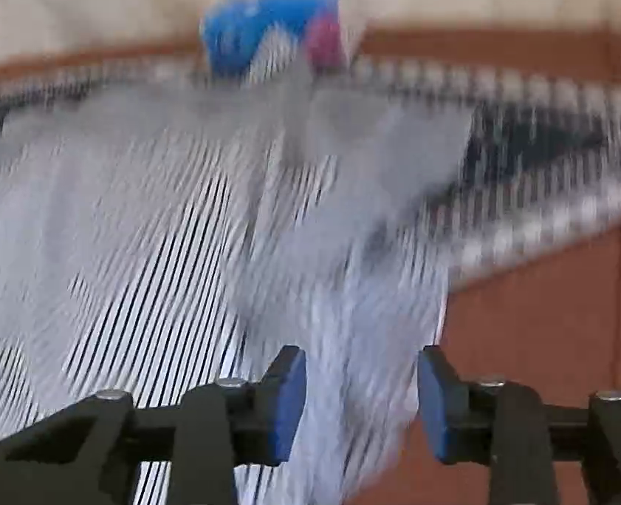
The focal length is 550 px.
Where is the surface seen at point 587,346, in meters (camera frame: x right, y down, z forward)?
(0.131, 0.045, 0.237)

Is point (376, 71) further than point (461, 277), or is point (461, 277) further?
point (376, 71)

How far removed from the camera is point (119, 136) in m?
0.445

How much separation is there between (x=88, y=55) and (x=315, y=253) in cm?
48.0

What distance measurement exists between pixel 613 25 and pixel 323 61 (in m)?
0.255

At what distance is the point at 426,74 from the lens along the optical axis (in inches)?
16.10

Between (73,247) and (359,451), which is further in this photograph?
(73,247)

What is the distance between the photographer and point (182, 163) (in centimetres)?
39.3

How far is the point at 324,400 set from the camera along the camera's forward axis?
25.5cm

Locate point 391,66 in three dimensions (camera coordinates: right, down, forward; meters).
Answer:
(0.064, -0.152, 0.429)

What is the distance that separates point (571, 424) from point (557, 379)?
0.166 meters

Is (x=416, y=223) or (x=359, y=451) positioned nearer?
(x=359, y=451)

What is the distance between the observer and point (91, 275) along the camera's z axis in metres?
0.344

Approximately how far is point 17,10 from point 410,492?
73.6 cm

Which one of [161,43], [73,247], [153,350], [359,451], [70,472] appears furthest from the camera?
[161,43]

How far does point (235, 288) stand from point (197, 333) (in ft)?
0.112

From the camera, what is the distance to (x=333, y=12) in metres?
0.394

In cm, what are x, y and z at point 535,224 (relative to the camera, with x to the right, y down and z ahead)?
(12.6, -1.6, 29.1)

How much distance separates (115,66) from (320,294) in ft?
1.294

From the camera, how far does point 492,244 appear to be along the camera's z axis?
0.290 meters

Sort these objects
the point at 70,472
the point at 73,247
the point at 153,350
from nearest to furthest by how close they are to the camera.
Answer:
the point at 70,472 < the point at 153,350 < the point at 73,247

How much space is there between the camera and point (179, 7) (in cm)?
55.0

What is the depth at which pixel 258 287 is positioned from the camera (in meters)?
0.309
